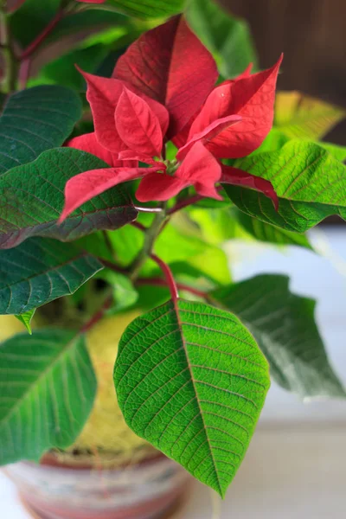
Q1. Give the true size of the terracotta colored pot at <101, 490> along its longest axis. A rough figure will do. Reply in plain English.
A1. In real life, the terracotta colored pot at <101, 490> is about 13 cm long.

Q2. Give the depth of the green stem at <148, 243> relative to the camera. A rough figure will do. Reply in plain English.
A2. The green stem at <148, 243> has a depth from the camera of 53 cm.

Q3. how far is it the green leaf at <192, 386> to the red bract cluster at <176, 115>
A rough figure will do. Reply in plain English.
A3. Going straight from the green leaf at <192, 386> to the red bract cluster at <176, 115> covers 15 cm.

Q4. depth of the red bract cluster
A rough figure will do. Reply in plain English.
A4. Seen from the camera, the red bract cluster lies at a depth of 48 cm.

Q5. Can you tell whether the green leaf at <192, 386> is broader than 20 cm? (Y/N)
A5. N.

Q6. How far apart are the green stem at <148, 243> and the terracotta colored pot at <101, 490> in real space, point to point? A rough figure will do. Reply in plain English.
A6. The direct distance between the green stem at <148, 243> and the terracotta colored pot at <101, 490> works out to 24 cm.

Q7. From the camera's point of view, is the green leaf at <192, 386> or the terracotta colored pot at <101, 490> farther away? Reply in plain English.
A7. Between the terracotta colored pot at <101, 490> and the green leaf at <192, 386>, the object deeper in the scene is the terracotta colored pot.

Q8. Hey, how wide's the red bract cluster? A rough figure will do. Reply in plain English.
A8. The width of the red bract cluster is 11 cm.

